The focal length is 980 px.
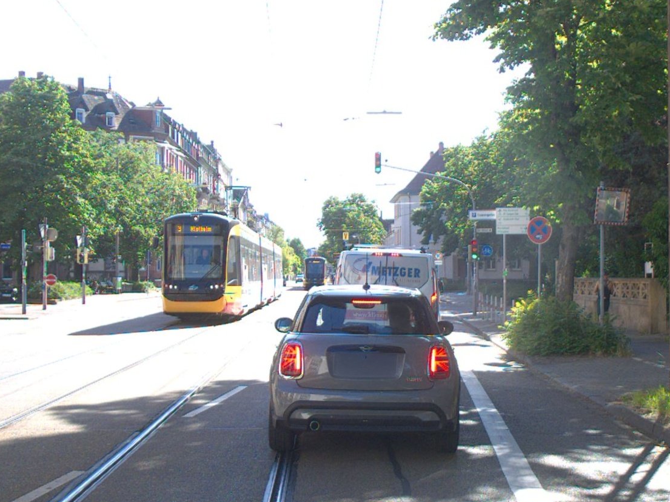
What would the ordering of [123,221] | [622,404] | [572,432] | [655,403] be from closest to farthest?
[572,432] < [655,403] < [622,404] < [123,221]

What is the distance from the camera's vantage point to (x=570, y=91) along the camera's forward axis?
20.2m

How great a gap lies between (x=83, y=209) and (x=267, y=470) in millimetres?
56186

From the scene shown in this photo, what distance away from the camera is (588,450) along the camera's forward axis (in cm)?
903

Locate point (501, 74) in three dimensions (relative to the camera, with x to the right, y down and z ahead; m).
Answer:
(3.87, -3.92, 22.71)

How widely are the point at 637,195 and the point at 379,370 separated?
17416mm

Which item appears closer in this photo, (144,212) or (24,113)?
(24,113)

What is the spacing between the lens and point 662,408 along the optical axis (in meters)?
10.8

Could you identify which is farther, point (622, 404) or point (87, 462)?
point (622, 404)

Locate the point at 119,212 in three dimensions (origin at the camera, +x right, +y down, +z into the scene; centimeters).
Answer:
(-1553, -267, 7176)

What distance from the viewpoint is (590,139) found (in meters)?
23.7

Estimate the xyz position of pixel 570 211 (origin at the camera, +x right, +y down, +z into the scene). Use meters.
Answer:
(5.04, -0.82, 20.80)

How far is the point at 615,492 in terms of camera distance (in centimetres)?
716

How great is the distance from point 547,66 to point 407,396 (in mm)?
11708

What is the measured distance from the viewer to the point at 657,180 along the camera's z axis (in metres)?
26.2

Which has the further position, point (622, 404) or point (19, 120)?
point (19, 120)

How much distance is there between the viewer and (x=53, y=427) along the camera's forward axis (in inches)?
400

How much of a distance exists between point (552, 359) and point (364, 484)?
1182 centimetres

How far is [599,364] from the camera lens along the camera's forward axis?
17912 millimetres

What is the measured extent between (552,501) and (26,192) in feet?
192

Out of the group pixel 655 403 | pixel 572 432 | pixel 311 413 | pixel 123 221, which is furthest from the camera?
pixel 123 221

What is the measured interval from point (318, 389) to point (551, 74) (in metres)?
12.8

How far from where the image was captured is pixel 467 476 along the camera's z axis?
764 cm
